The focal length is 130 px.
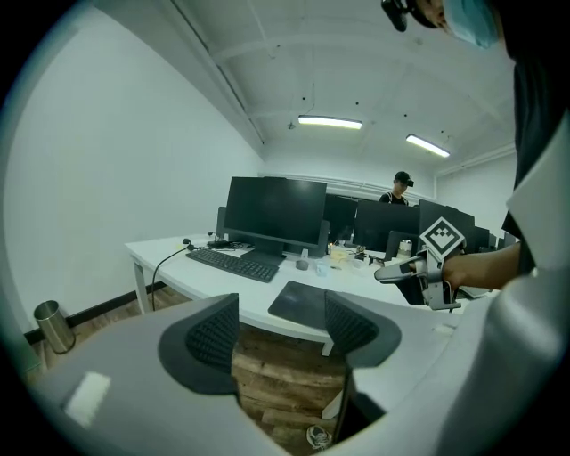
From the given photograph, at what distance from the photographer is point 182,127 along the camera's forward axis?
1.153 metres

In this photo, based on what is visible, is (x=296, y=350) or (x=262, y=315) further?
(x=296, y=350)

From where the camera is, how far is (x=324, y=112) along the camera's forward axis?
229.8cm

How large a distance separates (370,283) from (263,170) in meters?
3.793

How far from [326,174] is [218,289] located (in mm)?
3531

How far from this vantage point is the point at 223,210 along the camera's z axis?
93.4 cm

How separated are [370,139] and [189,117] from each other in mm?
3797

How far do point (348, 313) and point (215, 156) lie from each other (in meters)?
2.418

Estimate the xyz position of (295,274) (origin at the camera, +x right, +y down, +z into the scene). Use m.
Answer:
(0.045, 0.203, 0.558)

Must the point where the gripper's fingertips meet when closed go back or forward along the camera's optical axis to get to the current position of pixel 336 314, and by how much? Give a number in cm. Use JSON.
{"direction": "back", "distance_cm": 3.4}

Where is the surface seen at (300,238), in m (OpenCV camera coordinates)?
(0.076, 0.051, 0.639)

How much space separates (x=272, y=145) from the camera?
11.848 ft

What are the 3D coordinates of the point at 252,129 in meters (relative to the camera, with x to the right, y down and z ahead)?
(-0.818, -2.501, 2.920)

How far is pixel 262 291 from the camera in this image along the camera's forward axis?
394 millimetres

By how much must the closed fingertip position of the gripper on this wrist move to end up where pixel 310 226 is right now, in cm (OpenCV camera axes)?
(11.4, -5.8, 52.0)

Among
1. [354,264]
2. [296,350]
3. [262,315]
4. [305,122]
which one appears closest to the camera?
[262,315]

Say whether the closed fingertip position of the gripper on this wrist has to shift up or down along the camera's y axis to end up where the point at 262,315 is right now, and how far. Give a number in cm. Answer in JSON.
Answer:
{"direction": "down", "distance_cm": 16.1}

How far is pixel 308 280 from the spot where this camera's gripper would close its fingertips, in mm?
449

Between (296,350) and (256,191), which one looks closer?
(256,191)

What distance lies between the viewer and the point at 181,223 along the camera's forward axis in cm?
142.0

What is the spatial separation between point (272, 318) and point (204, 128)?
2.331 metres

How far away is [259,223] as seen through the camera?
27.09 inches

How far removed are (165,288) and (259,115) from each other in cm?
367.6

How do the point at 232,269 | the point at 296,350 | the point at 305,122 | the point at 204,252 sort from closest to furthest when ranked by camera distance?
the point at 232,269 → the point at 204,252 → the point at 296,350 → the point at 305,122

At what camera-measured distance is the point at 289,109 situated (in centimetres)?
238.3

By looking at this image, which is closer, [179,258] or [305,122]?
[179,258]

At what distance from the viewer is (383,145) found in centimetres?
270.7
